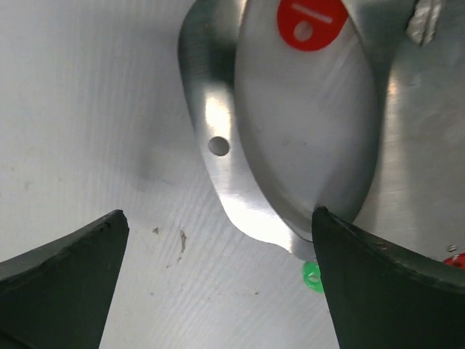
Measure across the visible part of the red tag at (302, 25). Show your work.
True size ≈ 2.1 cm
Endpoints: (277, 25), (343, 25)
Apparent size = 343 - 277 = 66 px
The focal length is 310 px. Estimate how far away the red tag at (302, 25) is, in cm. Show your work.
Distance = focal length · true size / apparent size = 310 · 2.1 / 66 = 9.9 cm
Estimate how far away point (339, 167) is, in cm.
13.3
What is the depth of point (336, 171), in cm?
13.4
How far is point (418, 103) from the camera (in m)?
0.113
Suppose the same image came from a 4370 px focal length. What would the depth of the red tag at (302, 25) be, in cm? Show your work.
Distance = focal length · true size / apparent size = 4370 · 2.1 / 66 = 139.0 cm
